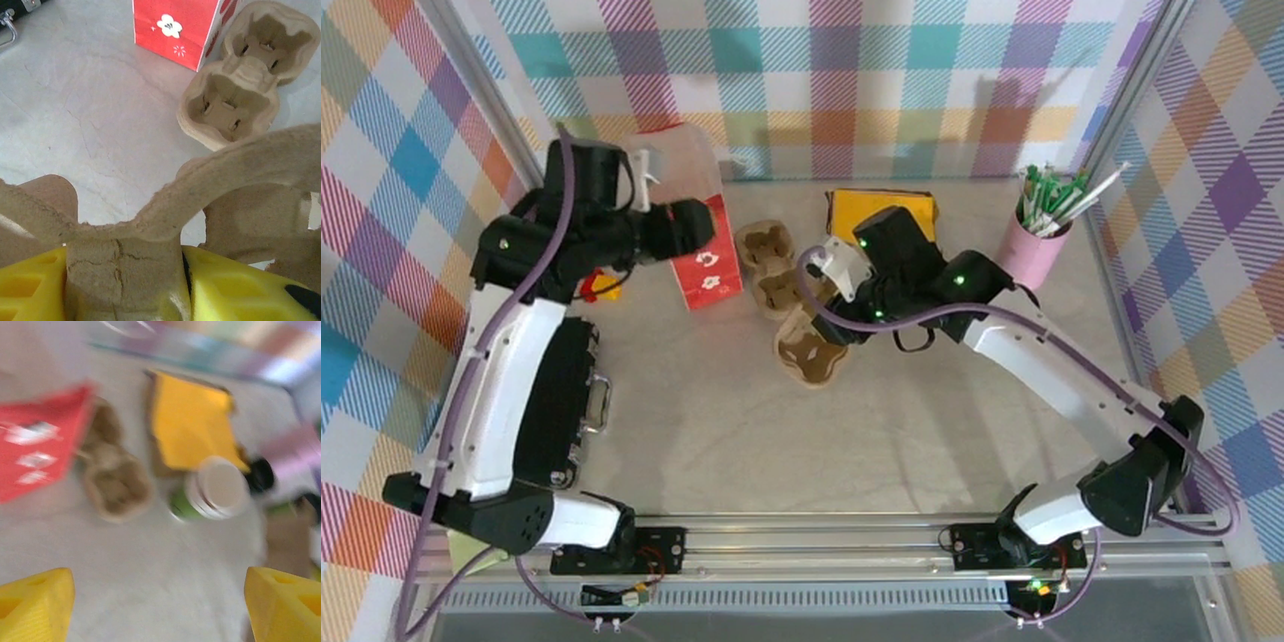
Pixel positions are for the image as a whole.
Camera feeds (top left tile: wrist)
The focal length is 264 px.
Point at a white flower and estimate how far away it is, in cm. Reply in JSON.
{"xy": [169, 25], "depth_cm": 34.4}
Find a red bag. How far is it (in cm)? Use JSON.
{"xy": [196, 37], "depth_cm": 33.6}
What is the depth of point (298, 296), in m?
0.058
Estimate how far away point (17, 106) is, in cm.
40.4
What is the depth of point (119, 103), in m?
0.391
